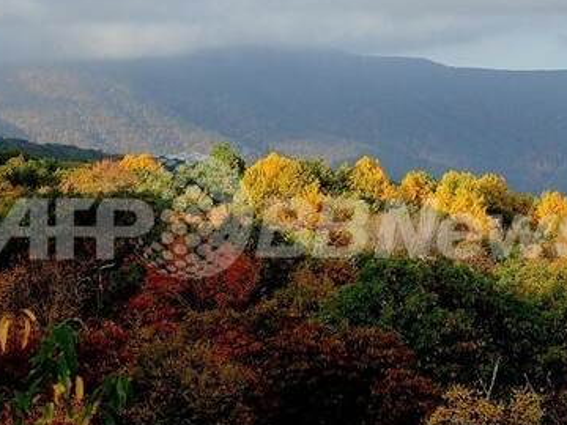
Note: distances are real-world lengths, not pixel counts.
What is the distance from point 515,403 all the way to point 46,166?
2063 inches

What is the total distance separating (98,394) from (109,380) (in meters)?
0.15

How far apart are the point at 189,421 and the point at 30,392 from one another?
66.6ft

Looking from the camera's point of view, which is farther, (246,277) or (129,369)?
(246,277)

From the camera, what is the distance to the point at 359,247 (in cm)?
5835

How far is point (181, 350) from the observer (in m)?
26.9

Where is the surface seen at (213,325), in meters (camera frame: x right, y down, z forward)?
(-2.39, 3.83, 33.09)

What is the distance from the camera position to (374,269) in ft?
121

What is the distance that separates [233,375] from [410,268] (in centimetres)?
1278

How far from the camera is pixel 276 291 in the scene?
42.5m

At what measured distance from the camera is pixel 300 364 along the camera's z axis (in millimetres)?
29873

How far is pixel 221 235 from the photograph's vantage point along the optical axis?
46.2 m

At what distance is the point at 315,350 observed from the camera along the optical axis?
30.7 metres

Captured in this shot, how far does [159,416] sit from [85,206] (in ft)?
71.5

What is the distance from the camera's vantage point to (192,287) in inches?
1659

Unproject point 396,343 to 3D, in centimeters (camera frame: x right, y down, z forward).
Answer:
(369, 431, 3187)

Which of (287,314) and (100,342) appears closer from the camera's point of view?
(100,342)

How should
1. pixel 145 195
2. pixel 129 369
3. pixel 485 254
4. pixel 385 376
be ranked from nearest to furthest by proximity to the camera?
pixel 129 369, pixel 385 376, pixel 145 195, pixel 485 254

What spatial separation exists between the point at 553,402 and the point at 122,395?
32.4 m

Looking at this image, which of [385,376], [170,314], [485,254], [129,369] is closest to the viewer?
[129,369]

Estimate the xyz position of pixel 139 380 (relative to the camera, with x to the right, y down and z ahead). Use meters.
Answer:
(-3.67, 4.27, 24.78)

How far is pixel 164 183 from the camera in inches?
2395

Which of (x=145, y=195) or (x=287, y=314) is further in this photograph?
(x=145, y=195)
